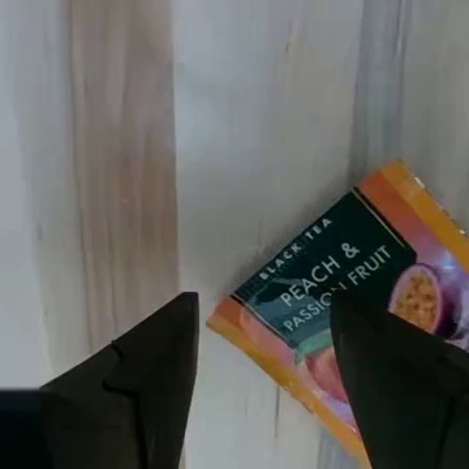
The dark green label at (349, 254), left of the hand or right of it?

right

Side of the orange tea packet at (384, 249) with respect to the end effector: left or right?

right

